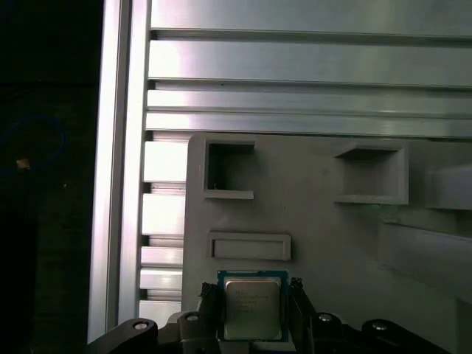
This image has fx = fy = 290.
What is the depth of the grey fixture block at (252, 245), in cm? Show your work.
Real size ≈ 5.7 cm
Edge pixels: (208, 244), (290, 247)
Apparent size = √((290 − 208)² + (247 − 244)²) = 82 px
Distance from the camera = focal length × real size ÷ apparent size = 290 × 5.7 ÷ 82 = 20.2 cm
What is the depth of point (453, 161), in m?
0.215
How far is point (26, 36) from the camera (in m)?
1.100
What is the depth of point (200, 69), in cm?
22.5
